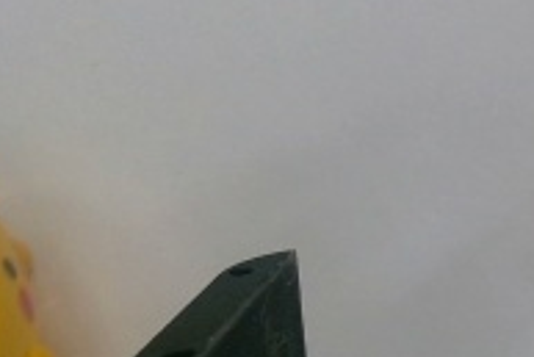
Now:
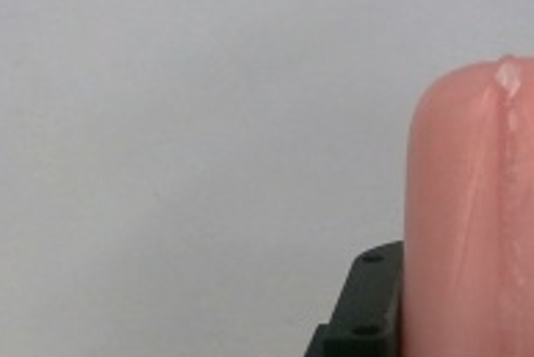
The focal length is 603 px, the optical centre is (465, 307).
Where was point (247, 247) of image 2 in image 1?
[405, 163]
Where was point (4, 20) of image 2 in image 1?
[241, 9]
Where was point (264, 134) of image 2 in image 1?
[418, 92]
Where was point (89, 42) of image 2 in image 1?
[298, 26]
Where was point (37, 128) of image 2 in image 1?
[260, 77]
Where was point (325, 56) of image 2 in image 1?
[462, 46]
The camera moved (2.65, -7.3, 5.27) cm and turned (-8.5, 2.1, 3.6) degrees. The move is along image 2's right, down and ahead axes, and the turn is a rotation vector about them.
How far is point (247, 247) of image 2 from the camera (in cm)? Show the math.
Same point in image 1: (405, 163)
Lens distortion: small
Without the rotation = (405, 163) rotated by (8.5, -2.1, -3.6) degrees = (367, 68)
Parallax in y = 68 - 247 = -179 px
Pixels from centre = 68 - 307 = -239 px
Depth = (focal length * move down - pixels from centre * move ahead) / parallax = (603 * (-7.3) - (-239) * 5.27) / (-179) = (-4401.9 - (-1259.53)) / (-179) = -3142.37 / (-179) = 17.6 cm
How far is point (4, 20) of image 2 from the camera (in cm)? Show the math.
Same point in image 1: (241, 9)
Lens distortion: too large to triangulate
Depth ~ 18.7 cm
